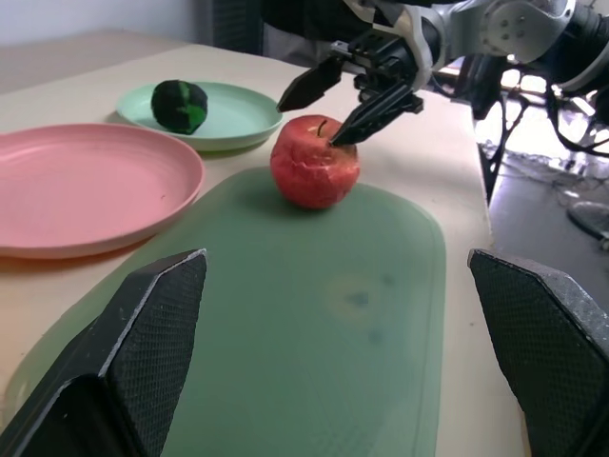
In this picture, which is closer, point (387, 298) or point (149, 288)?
point (149, 288)

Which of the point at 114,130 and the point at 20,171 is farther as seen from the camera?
the point at 114,130

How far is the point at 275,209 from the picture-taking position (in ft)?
1.073

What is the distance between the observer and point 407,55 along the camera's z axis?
0.298 m

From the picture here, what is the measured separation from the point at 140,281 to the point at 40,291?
0.661 ft

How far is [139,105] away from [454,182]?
39.1 centimetres

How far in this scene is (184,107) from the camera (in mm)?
394

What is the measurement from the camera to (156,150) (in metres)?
0.366

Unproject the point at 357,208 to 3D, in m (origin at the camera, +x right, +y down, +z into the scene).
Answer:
(0.048, -0.019, 0.345)

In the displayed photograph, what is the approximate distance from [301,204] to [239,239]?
0.065 meters

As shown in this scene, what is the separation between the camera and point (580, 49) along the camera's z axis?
315 mm

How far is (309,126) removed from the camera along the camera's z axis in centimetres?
30.9

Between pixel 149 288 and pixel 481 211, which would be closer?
pixel 149 288

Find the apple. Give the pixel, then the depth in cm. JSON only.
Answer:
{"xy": [314, 162], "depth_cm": 29.0}

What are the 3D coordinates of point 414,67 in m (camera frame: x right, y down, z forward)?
(0.089, -0.132, 0.302)

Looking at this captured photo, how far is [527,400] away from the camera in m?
0.076

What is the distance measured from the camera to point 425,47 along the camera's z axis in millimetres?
298

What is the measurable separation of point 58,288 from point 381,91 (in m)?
0.284
